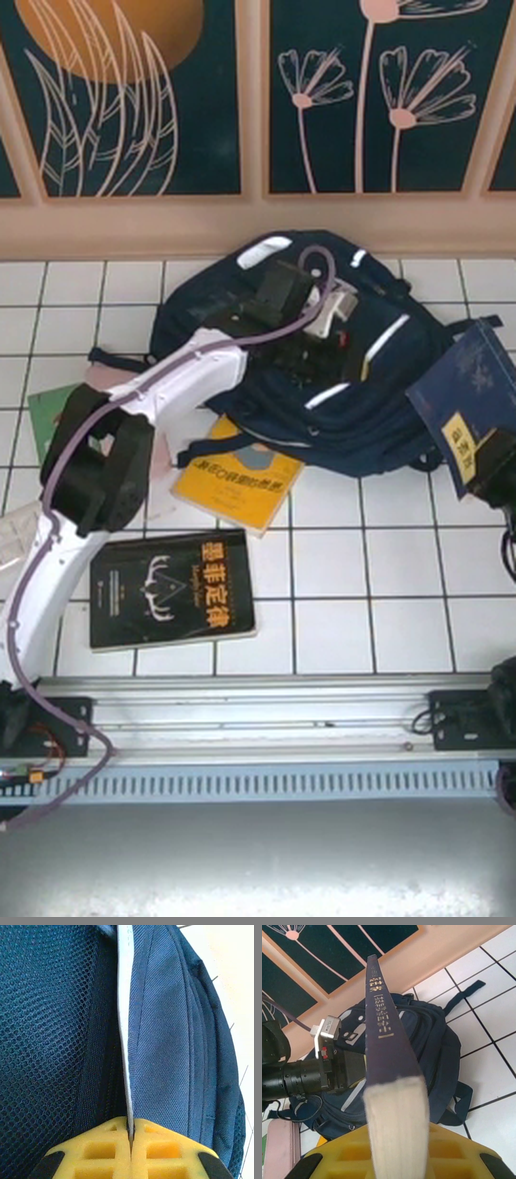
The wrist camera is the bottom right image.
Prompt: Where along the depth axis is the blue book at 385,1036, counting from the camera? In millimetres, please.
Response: 62mm

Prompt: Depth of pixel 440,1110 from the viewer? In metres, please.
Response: 0.305m

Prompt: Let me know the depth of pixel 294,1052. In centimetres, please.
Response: 75.9cm

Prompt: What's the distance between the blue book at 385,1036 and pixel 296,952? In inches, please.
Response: 22.9in

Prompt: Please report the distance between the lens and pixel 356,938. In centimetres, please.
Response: 52.7cm

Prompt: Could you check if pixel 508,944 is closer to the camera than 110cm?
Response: Yes

